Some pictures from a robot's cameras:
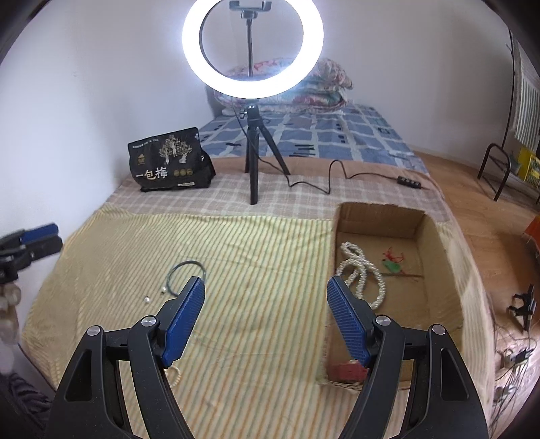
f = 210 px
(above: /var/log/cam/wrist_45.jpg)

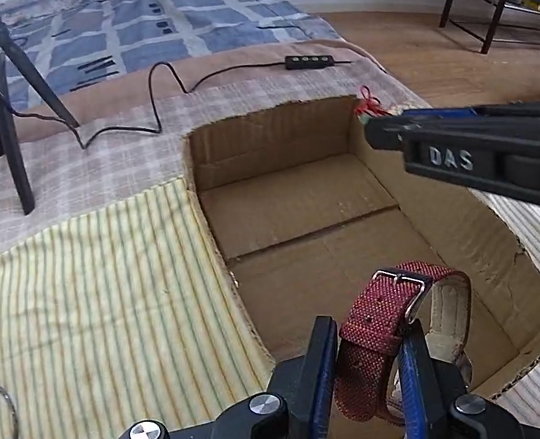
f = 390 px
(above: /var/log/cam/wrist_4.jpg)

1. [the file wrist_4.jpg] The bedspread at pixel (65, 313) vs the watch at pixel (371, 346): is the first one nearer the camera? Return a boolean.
False
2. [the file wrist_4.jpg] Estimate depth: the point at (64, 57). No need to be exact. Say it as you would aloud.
Sixty-two centimetres
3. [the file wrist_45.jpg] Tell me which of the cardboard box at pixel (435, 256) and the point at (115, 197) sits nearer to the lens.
The cardboard box at pixel (435, 256)
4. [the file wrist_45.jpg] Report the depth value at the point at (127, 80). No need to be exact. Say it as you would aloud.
Forty-eight centimetres
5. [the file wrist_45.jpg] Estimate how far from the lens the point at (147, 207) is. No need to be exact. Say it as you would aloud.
Forty-six centimetres
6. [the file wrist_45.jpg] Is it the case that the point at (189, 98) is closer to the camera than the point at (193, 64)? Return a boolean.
False
